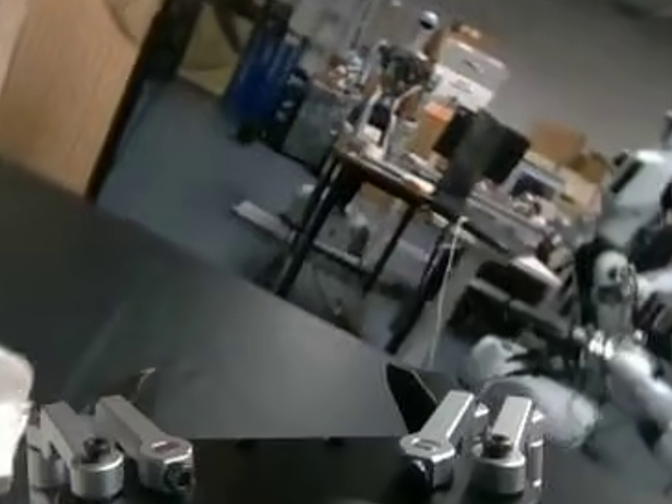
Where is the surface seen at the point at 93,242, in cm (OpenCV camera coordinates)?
(-19.7, -0.7, 47.1)

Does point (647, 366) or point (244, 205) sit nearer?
point (647, 366)

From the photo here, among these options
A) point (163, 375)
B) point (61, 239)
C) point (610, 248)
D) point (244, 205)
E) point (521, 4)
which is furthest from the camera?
point (521, 4)

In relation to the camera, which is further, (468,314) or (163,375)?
(468,314)

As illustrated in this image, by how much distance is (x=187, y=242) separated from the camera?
109.43 inches

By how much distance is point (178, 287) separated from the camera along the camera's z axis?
0.480 m

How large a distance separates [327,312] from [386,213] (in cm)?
122.4

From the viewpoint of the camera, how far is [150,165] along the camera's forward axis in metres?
3.568

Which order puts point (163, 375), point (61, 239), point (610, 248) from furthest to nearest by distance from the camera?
point (610, 248) > point (61, 239) > point (163, 375)

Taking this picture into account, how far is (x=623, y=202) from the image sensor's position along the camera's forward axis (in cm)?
255.7

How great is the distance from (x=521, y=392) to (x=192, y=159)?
8.659ft

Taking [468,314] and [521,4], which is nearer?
[468,314]

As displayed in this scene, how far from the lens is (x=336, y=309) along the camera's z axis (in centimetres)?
298.7

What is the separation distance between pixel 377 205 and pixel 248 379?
361.2 centimetres

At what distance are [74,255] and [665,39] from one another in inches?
291.01

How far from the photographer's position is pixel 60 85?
173.5 centimetres

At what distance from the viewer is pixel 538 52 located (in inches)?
261.98

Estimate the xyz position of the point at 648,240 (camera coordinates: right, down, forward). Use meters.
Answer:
(1.219, -0.046, 2.598)

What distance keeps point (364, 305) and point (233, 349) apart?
2.859 metres

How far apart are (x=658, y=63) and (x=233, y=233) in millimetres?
5445

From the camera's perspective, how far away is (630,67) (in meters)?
6.698

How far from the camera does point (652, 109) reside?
6808 millimetres

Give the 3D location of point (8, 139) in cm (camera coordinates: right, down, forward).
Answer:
(-102.6, -35.2, 177.0)
